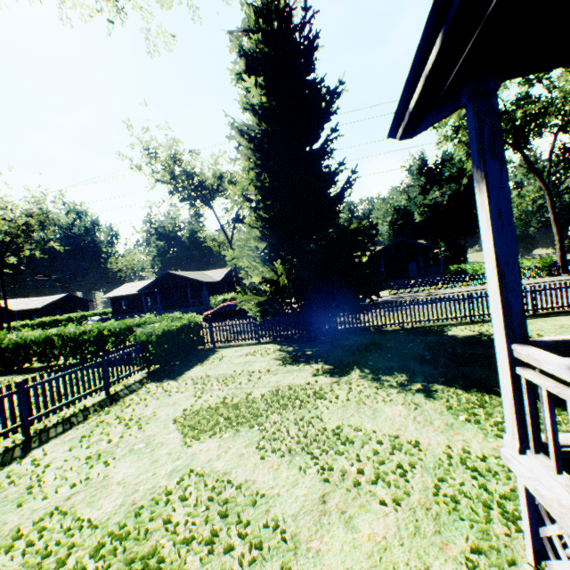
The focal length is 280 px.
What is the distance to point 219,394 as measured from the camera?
7887 mm

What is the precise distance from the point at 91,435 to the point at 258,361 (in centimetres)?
570

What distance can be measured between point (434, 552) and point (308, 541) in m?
1.29

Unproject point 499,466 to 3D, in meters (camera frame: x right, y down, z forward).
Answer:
(2.94, 2.49, 3.91)

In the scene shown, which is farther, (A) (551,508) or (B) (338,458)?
(B) (338,458)

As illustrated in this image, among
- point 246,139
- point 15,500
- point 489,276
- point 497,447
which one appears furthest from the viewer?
point 246,139

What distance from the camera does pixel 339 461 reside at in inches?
176

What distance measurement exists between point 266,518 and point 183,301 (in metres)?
46.4

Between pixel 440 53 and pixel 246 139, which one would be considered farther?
pixel 246 139

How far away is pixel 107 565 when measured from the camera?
3172mm

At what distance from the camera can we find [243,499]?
13.0ft

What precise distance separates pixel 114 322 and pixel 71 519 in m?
12.6

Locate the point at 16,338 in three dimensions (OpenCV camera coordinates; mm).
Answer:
(-15664, 3143, 16625)

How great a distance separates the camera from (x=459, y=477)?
3805mm

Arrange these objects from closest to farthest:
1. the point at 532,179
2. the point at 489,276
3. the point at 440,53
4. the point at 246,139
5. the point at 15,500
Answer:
the point at 440,53
the point at 489,276
the point at 15,500
the point at 246,139
the point at 532,179

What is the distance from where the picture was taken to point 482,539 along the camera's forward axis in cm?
293

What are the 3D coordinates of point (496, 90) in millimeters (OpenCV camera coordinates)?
(1866, -1716, 2514)

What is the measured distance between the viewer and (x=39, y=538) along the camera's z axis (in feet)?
12.2

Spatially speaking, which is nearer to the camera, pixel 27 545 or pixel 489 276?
pixel 489 276

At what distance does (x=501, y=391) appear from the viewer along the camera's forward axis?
2752mm

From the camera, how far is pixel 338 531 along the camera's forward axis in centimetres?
326

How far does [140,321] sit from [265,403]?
34.3 feet

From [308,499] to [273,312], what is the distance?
9.73 metres
